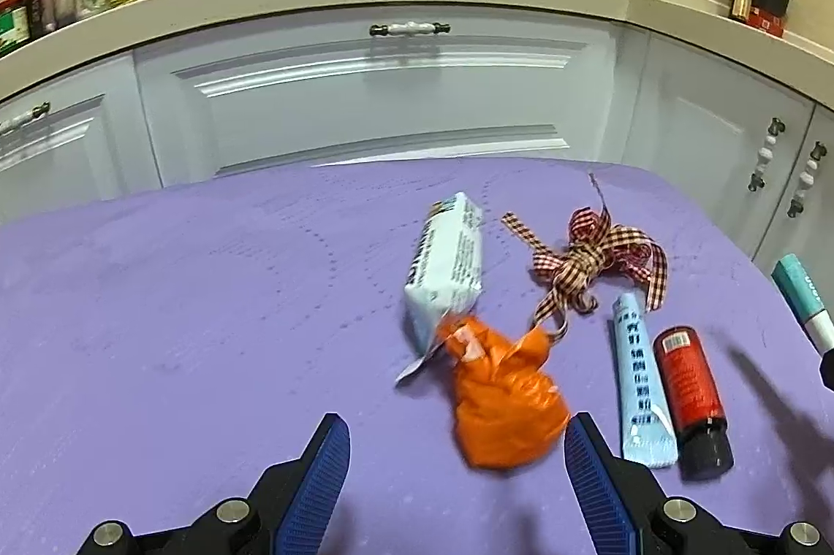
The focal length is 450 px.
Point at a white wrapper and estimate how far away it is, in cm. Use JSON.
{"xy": [442, 285], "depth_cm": 20.4}
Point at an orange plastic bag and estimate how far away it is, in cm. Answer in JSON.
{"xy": [512, 411], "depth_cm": 15.3}
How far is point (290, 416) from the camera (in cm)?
17.7
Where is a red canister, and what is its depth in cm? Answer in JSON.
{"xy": [694, 401], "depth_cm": 17.0}
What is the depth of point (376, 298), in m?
0.235
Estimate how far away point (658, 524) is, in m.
0.073
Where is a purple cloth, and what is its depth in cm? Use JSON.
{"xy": [126, 358], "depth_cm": 18.9}
